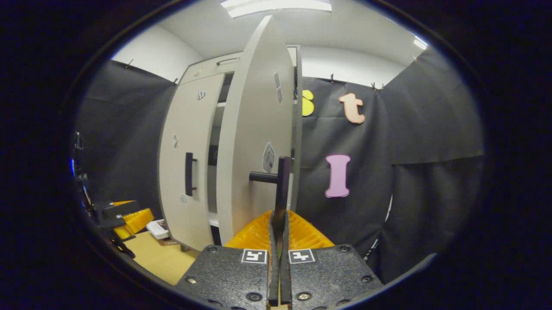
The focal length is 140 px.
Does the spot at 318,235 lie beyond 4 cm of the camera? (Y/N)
Y
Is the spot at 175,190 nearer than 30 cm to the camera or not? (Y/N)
N
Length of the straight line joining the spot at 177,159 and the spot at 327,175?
80.5 cm
